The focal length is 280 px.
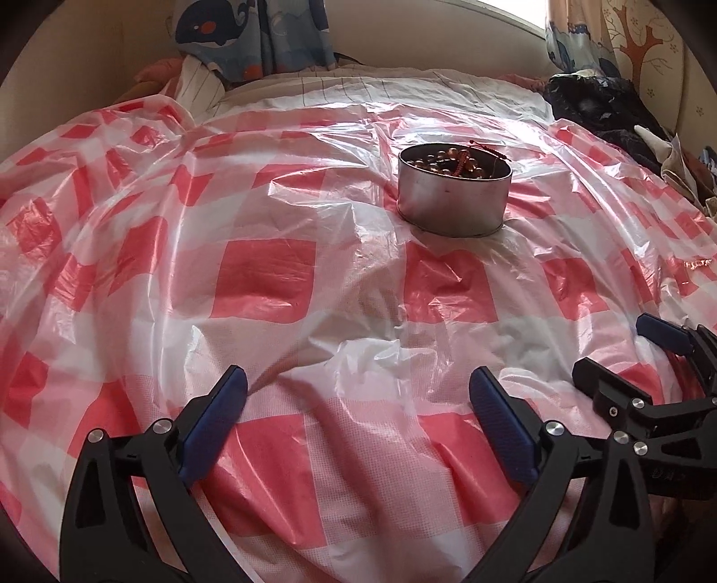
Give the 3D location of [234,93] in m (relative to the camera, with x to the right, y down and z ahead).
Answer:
(-0.346, -0.564, 0.582)

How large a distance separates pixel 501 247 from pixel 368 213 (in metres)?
0.101

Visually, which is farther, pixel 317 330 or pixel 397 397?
pixel 317 330

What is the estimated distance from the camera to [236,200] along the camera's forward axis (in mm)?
183

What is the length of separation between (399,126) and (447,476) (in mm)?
414

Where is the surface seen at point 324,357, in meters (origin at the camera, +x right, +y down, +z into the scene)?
(-0.014, 0.030, 0.122)

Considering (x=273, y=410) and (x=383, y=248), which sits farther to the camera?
(x=383, y=248)

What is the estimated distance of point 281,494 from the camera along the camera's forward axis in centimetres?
6.8

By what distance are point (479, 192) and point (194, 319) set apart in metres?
0.197

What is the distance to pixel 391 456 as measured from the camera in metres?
0.075

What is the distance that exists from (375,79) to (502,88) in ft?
1.612

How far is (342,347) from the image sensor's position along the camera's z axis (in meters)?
0.126

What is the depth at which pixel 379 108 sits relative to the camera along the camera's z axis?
0.395 metres

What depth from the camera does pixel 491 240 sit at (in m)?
0.190

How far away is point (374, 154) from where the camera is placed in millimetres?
261

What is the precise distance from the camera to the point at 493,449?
7.8 centimetres

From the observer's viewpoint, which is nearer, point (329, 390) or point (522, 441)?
point (522, 441)

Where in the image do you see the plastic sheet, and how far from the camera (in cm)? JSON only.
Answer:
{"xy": [278, 278], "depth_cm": 14.7}
